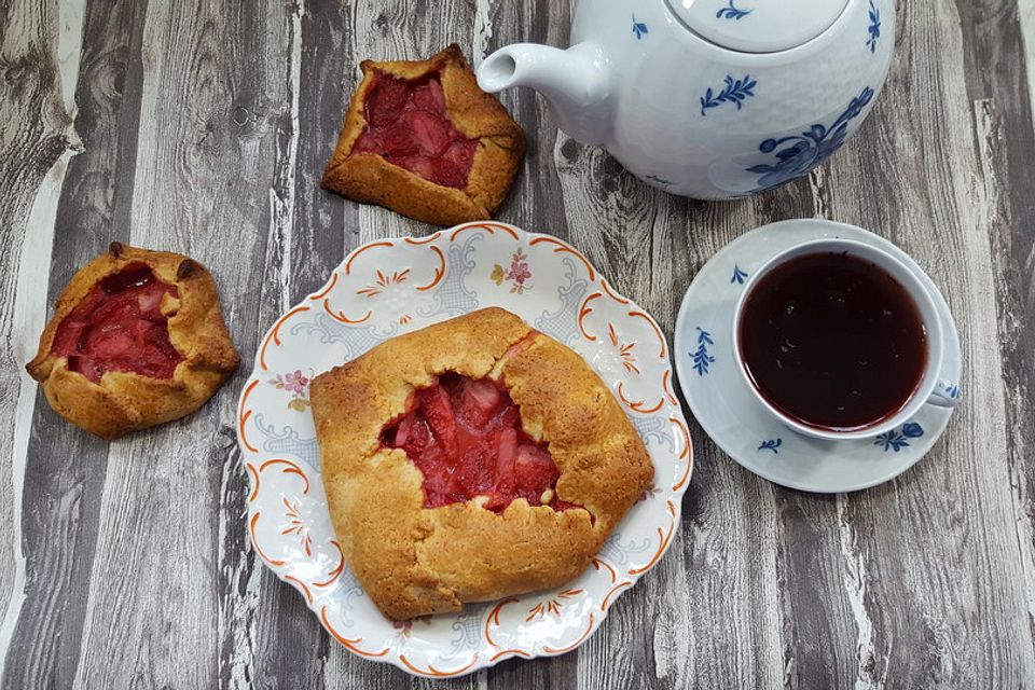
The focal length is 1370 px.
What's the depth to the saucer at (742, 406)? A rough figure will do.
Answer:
I'd say 69cm.
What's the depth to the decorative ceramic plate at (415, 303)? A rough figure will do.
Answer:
I'd say 72cm.
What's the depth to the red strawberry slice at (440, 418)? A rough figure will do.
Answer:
I'd say 69cm.
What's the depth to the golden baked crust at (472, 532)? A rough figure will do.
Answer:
I'd say 66cm.
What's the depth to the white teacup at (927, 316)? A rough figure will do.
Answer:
I'd say 64cm.
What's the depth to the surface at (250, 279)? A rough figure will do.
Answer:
I'd say 74cm.
